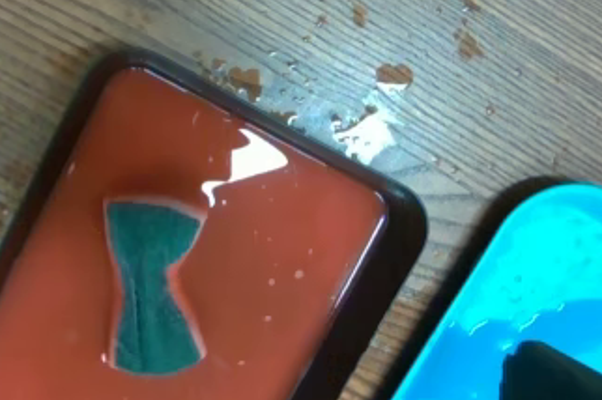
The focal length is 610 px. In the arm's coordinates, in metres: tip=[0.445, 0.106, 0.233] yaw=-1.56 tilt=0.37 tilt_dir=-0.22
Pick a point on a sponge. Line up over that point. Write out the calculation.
Sponge: pixel (156, 225)
Spot straight below the gripper: (170, 175)
Gap right in the picture ~ -0.008 m
Gap up in the picture ~ -0.021 m
Picture right, in the arm's axes = (cos(yaw), sin(yaw)) = (cos(-1.56), sin(-1.56)) = (0.011, -1.000)
Picture up, in the arm's axes = (-sin(yaw), cos(yaw)) = (1.000, 0.011)
Move = gap right * picture right + gap up * picture up = -0.008 * (0.011, -1.000) + (-0.021) * (1.000, 0.011) = (-0.021, 0.008) m
Goal = tip + move = (0.445, 0.106) + (-0.021, 0.008) = (0.424, 0.114) m
Length of the move = sqrt((-0.021)**2 + 0.008**2) = 0.022 m
Lined up before the move (within 0.02 m)? 0.022 >= 0.02, so no
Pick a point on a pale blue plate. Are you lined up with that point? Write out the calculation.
Pale blue plate: pixel (591, 283)
Spot straight below the gripper: (170, 175)
Gap right in the picture ~ 0.246 m
Gap up in the picture ~ -0.065 m
Picture right, in the arm's axes = (cos(yaw), sin(yaw)) = (cos(-1.56), sin(-1.56)) = (0.011, -1.000)
Picture up, in the arm's axes = (-sin(yaw), cos(yaw)) = (1.000, 0.011)
Move = gap right * picture right + gap up * picture up = 0.246 * (0.011, -1.000) + (-0.065) * (1.000, 0.011) = (-0.062, -0.247) m
Goal = tip + move = (0.445, 0.106) + (-0.062, -0.247) = (0.383, -0.141) m
Length of the move = sqrt((-0.062)**2 + (-0.247)**2) = 0.255 m
Lined up (within 0.02 m)? 0.255 >= 0.02, so no
